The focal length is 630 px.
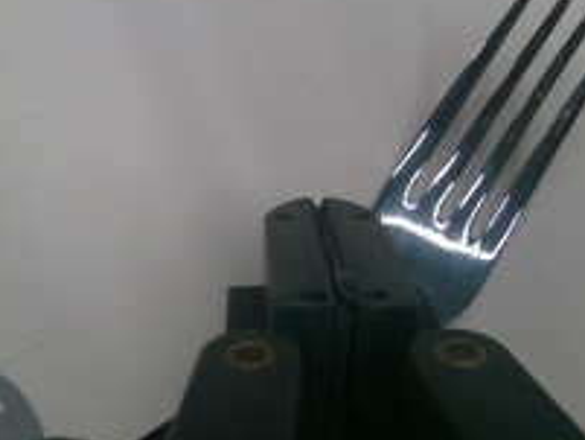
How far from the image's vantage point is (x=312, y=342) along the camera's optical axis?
0.246 feet

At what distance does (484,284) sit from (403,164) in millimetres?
27

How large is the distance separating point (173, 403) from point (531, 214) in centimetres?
7.5

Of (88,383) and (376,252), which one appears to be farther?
(88,383)

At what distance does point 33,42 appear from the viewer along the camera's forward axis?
4.76 inches

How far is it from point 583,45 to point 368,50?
1.72 inches

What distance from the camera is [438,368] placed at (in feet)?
0.222

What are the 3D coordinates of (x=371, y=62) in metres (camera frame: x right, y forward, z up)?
(0.015, 0.125, 0.031)

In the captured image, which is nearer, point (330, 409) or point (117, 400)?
point (330, 409)

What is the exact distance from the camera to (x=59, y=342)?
11.1cm

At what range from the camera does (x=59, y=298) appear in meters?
0.112

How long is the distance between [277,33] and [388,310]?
0.233 feet

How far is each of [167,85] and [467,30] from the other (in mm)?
61

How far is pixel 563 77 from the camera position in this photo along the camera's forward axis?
0.418 ft

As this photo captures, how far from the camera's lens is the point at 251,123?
121 mm

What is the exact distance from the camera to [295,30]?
125 millimetres

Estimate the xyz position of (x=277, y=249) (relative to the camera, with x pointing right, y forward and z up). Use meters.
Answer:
(-0.002, 0.086, -0.004)

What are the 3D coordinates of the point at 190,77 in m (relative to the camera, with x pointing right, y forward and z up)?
(-0.020, 0.122, 0.028)

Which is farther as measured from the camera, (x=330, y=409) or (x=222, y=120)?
(x=222, y=120)

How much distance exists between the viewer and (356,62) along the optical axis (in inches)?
4.92

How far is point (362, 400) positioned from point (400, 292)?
0.044 feet
